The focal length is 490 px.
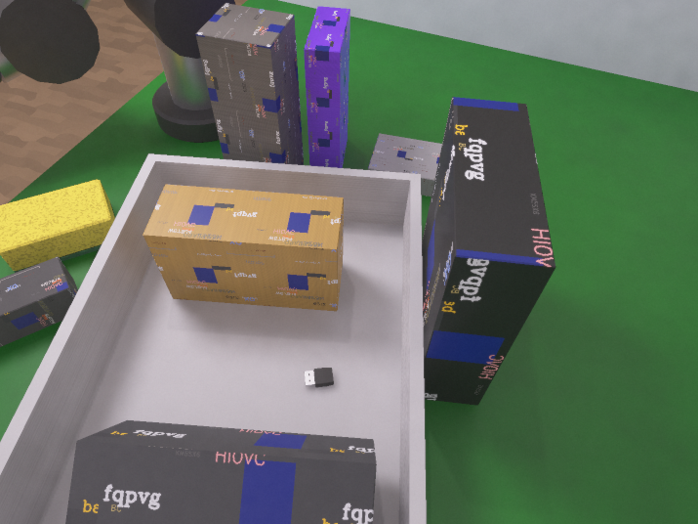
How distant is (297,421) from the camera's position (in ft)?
1.440

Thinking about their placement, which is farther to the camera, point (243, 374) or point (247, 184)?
point (247, 184)

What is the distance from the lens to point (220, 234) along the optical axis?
0.443 m

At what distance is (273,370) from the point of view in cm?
47.0

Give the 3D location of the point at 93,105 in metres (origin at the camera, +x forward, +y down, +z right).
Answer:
(2.088, -0.647, -1.058)

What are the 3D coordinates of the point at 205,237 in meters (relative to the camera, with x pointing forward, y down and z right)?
(0.440, -0.022, -0.126)

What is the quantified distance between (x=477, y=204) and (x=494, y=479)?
242 mm

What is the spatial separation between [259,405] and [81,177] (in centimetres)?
39.6

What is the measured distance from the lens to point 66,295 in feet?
1.590

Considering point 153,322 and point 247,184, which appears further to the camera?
point 247,184

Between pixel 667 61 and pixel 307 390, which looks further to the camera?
pixel 667 61

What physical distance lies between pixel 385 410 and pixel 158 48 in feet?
1.670

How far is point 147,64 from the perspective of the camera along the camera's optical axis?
7.535 feet

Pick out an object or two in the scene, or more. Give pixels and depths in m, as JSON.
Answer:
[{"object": "plug", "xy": [319, 377], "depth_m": 0.458}, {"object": "box", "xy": [481, 247], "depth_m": 0.301}]

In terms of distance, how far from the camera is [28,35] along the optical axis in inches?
21.06

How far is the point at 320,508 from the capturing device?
1.058ft

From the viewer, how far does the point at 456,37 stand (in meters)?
0.885

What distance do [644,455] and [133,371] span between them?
47.0 centimetres
